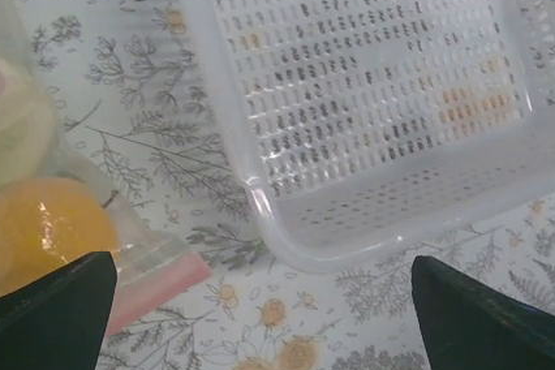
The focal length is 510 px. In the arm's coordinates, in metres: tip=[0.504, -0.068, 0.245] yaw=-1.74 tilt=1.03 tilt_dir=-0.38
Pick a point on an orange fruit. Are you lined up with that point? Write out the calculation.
Orange fruit: pixel (37, 224)
Where the gripper would land if it went straight down: (187, 264)
Offset right in the picture ≈ -0.071 m
Offset up in the picture ≈ 0.017 m
Picture right, in the arm's axes = (cos(yaw), sin(yaw)) = (cos(-1.74), sin(-1.74)) = (-0.168, -0.986)
Picture up, in the arm's axes = (-sin(yaw), cos(yaw)) = (0.986, -0.168)
Move = offset right × picture right + offset up × picture up = -0.071 × (-0.168, -0.986) + 0.017 × (0.986, -0.168) = (0.029, 0.067) m
New position = tip + move = (0.504, -0.068) + (0.029, 0.067) = (0.533, -0.001) m
Length of the move = √(0.029² + 0.067²) = 0.073 m
Lined up (within 0.02 m)? 0.073 ≥ 0.02, so no
